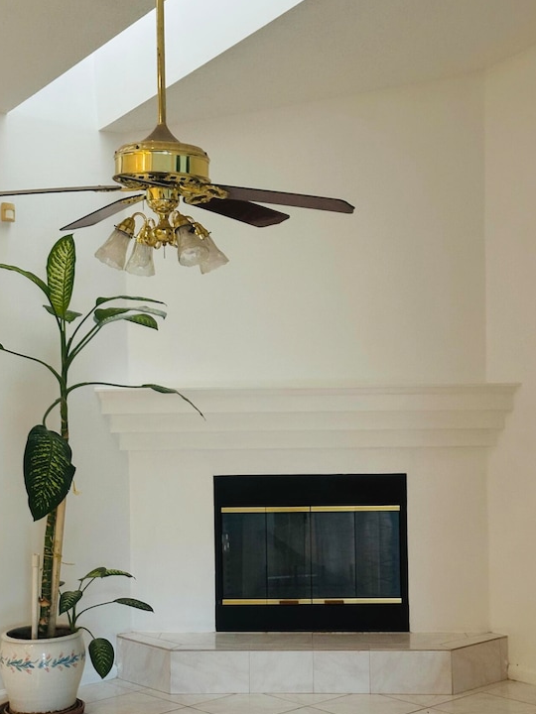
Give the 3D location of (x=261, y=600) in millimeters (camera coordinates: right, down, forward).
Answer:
(-31, 1160, 4625)

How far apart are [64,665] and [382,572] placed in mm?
1568

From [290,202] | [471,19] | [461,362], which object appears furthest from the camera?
[461,362]

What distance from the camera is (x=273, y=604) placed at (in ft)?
15.2

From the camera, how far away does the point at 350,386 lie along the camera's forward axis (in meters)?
4.42

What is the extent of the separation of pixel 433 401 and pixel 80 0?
2.31 meters

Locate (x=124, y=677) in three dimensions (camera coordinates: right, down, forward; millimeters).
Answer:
(-667, 1494, 4515)

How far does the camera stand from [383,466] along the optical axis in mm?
4591

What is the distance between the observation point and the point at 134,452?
4.67 m

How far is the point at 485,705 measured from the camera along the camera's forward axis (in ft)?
13.3

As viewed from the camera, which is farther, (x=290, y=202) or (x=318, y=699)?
(x=318, y=699)

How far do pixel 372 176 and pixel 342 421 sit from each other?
1171 millimetres

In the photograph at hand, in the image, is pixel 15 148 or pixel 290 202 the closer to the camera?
pixel 290 202

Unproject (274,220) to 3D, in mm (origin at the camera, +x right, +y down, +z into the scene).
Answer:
(16, -344, 2476)

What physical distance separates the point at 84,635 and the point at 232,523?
0.86 meters

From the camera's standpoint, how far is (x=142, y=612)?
465 centimetres

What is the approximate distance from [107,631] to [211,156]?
7.53 ft

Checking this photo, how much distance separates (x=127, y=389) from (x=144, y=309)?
2.26 feet

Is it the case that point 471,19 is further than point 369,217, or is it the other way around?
point 369,217

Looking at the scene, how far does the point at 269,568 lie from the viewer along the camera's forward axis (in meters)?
4.66

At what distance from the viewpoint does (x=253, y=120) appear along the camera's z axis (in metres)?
4.66

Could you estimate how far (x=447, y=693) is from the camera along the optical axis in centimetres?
419

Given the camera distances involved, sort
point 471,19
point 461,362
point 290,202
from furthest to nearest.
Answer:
point 461,362 > point 471,19 > point 290,202
